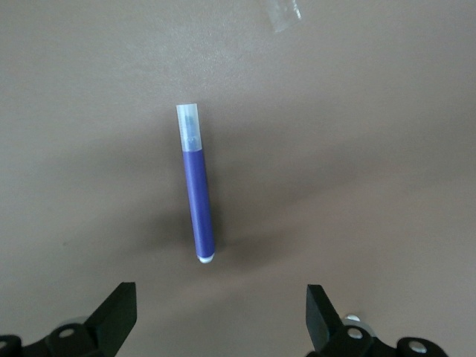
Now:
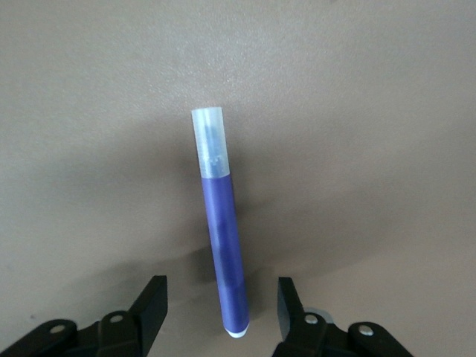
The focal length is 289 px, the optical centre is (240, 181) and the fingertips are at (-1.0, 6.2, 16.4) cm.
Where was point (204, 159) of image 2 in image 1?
[184, 138]
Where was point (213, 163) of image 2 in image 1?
[190, 141]
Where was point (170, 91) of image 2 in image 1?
[162, 90]
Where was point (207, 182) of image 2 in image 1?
[186, 154]
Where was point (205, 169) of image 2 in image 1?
[185, 145]
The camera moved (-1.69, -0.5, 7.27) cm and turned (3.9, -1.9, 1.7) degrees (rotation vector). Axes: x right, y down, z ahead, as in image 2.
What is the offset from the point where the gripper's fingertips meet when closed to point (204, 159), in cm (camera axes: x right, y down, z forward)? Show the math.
In image 1: (184, 138)
Lens distortion: small, but the parallax is too slight for a reliable depth
Depth by eye: about 14.5 cm
Right of the camera = (x - centre x) * depth / focal length = (204 - 240) * 14.5 / 289 = -1.8 cm
Down from the camera = (y - centre y) * depth / focal length = (159 - 181) * 14.5 / 289 = -1.1 cm
Offset = (right, down, depth) - fingertips = (-1.8, -1.1, 14.5) - (-1.0, 6.2, 16.4) = (-0.8, -7.3, -1.9) cm
Between the fingers? no
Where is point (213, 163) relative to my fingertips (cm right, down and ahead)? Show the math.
In image 1: (190, 141)
Lens distortion: small
Without the rotation = (190, 141) rotated by (-3.9, 1.9, -1.7) degrees = (199, 162)
Disparity in x = 199 - 213 = -14 px
Pixels from centre = 199 - 240 = -41 px
Depth = (focal length * move right - pixels from centre * move ahead) / disparity = (289 * (-1.69) - (-41) * 7.27) / (-14) = (-488.41 - (-298.07)) / (-14) = -190.34 / (-14) = 13.6 cm
Right of the camera = (x - centre x) * depth / focal length = (213 - 240) * 13.6 / 289 = -1.3 cm
Down from the camera = (y - centre y) * depth / focal length = (163 - 181) * 13.6 / 289 = -0.8 cm
Offset = (right, down, depth) - fingertips = (-1.3, -0.8, 13.6) - (-1.0, 6.2, 16.4) = (-0.3, -7.0, -2.8) cm
Between the fingers? no
